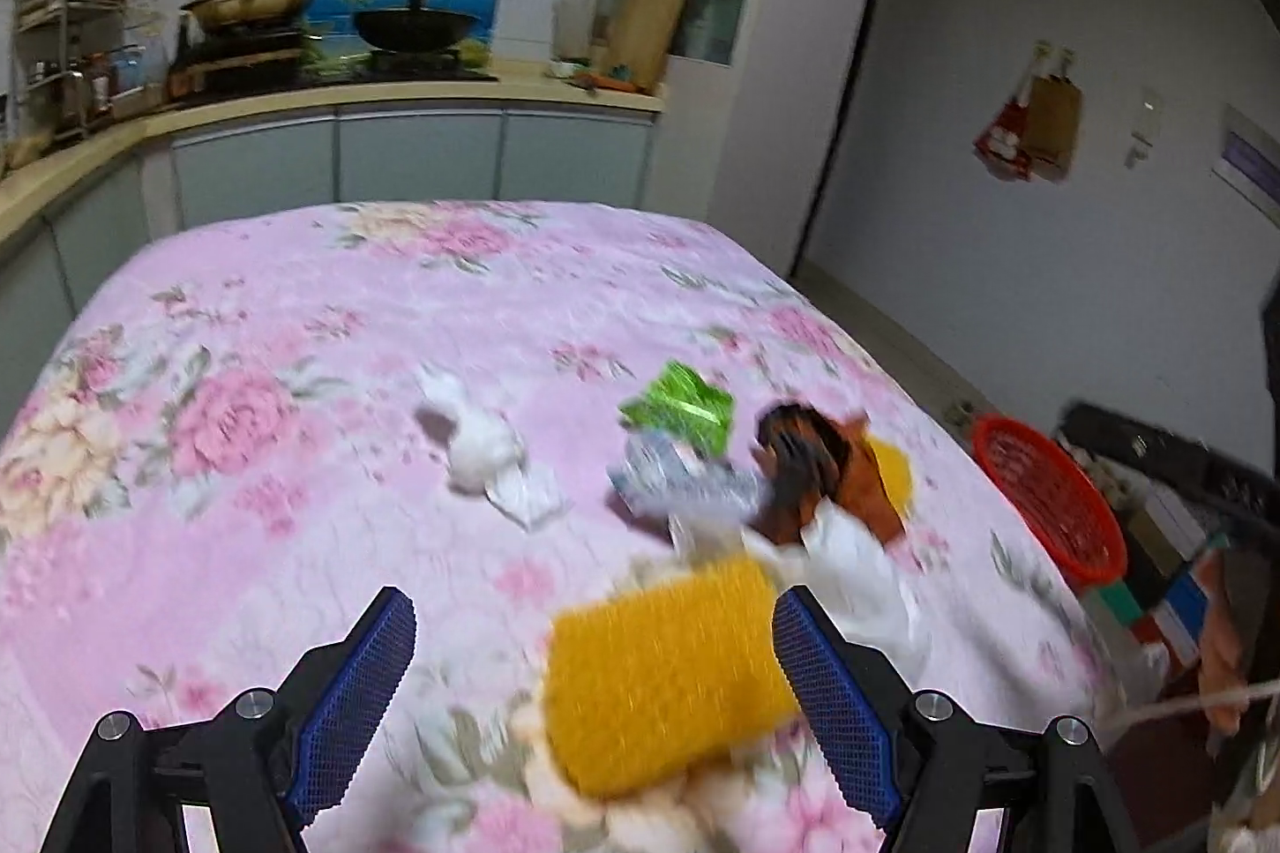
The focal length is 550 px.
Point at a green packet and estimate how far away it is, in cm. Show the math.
Position in the image: (680, 400)
Opposite edges: (646, 390), (732, 423)
Span in the image = √((732 - 646)² + (423 - 390)²) = 92 px
True span ≈ 4.7 cm
Depth = focal length × true span / span in the image = 550 × 4.7 / 92 = 28.1 cm
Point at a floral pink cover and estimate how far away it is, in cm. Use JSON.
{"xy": [215, 472], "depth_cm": 21.8}
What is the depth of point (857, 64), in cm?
175.2
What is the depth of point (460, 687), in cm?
17.2
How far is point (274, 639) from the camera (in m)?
0.17
